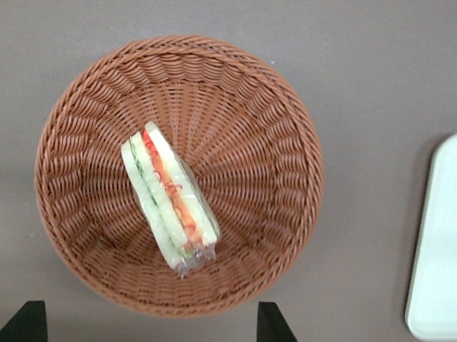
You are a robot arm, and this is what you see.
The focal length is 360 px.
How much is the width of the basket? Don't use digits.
Eleven inches
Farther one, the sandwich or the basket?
The basket
